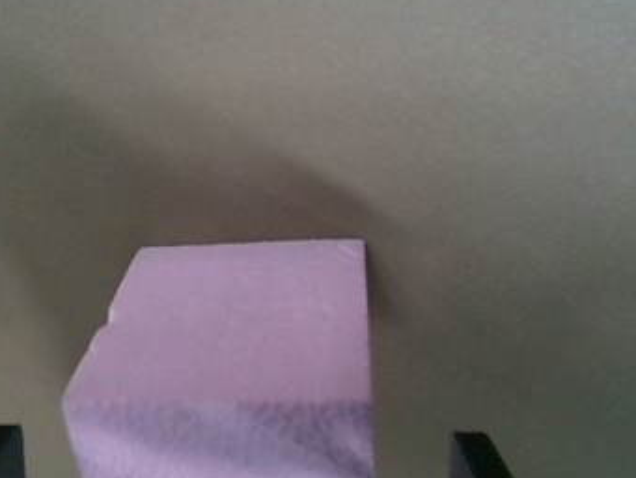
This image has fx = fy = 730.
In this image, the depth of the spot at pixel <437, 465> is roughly 0.220 m.
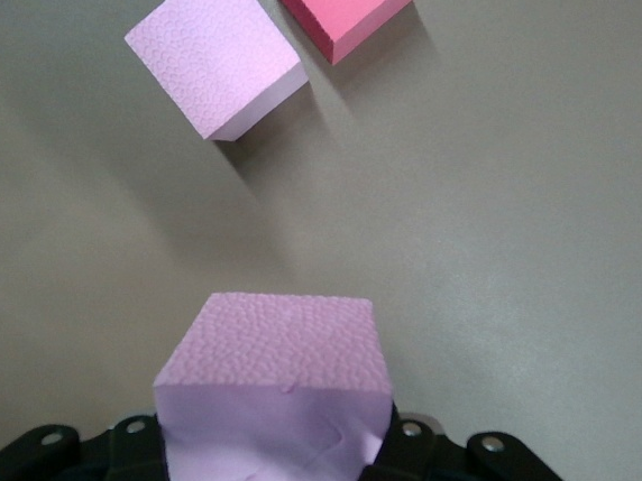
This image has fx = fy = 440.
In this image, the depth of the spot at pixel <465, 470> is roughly 0.107 m.
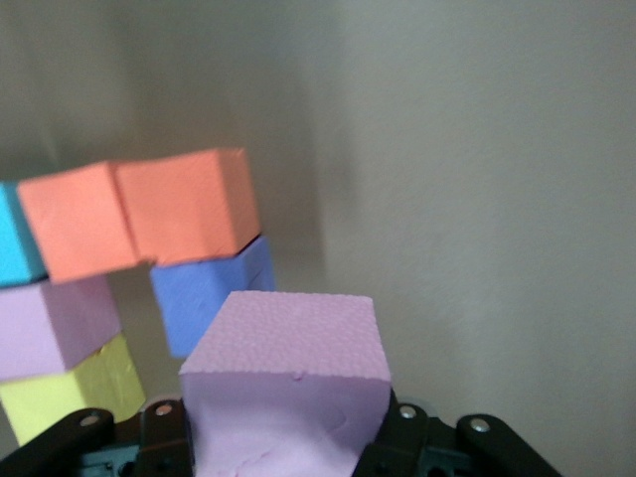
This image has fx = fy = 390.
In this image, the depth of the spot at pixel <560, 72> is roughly 0.238 m.
